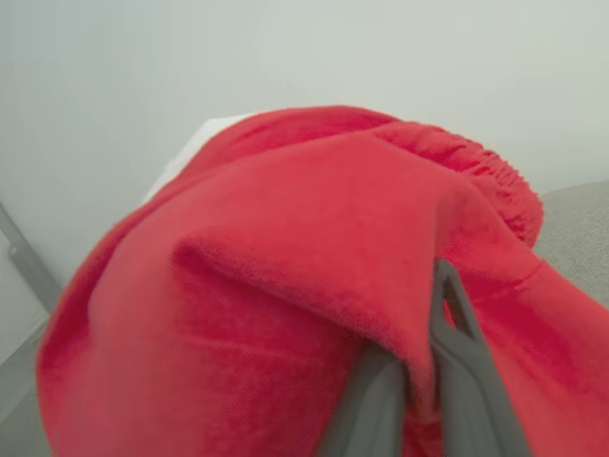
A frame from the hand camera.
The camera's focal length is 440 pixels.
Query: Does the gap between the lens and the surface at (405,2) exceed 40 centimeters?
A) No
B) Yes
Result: B
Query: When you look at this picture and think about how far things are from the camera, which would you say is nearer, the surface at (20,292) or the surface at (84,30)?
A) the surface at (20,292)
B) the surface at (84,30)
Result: B
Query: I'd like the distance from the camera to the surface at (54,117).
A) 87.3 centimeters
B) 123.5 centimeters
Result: A
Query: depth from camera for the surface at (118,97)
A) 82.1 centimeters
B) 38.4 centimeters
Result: A
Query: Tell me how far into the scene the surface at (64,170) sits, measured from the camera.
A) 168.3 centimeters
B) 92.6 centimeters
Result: B
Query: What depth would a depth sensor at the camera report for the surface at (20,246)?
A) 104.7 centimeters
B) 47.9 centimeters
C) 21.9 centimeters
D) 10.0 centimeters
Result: A
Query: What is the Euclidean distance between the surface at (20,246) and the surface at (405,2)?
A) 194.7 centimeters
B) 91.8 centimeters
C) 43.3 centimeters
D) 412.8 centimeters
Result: B
